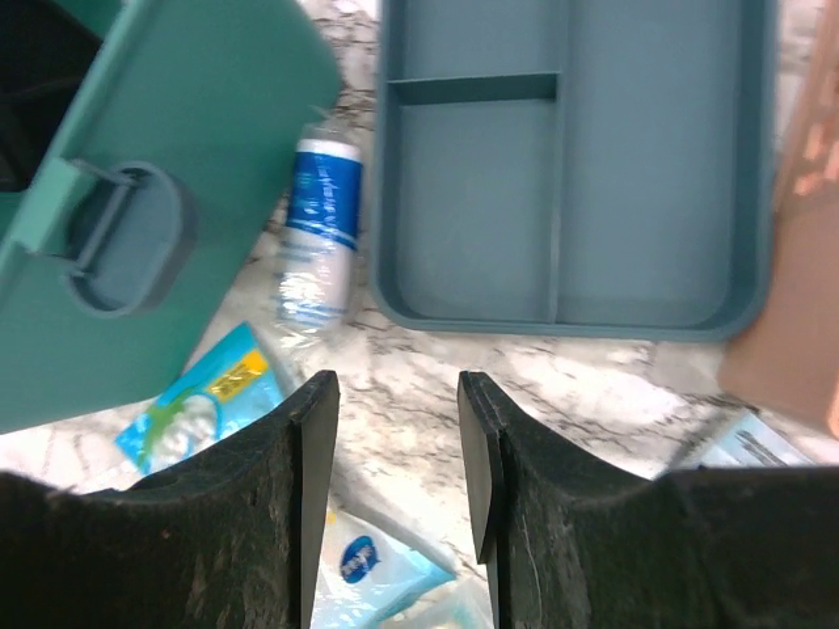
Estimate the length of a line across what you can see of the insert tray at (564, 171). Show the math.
Actual size ≈ 15.6 cm
Edge pixels: (377, 161), (772, 171)
Size in pixels = sqrt((772 - 377)^2 + (171 - 161)^2) = 395 px
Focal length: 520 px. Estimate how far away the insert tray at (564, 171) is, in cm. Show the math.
Distance from the camera = focal length * actual size / size in pixels = 520 * 15.6 / 395 = 20.5 cm
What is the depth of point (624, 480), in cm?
7.0
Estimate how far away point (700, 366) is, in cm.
22.0
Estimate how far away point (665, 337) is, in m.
0.194
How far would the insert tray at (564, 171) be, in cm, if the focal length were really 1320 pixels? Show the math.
Distance from the camera = focal length * actual size / size in pixels = 1320 * 15.6 / 395 = 52.1 cm
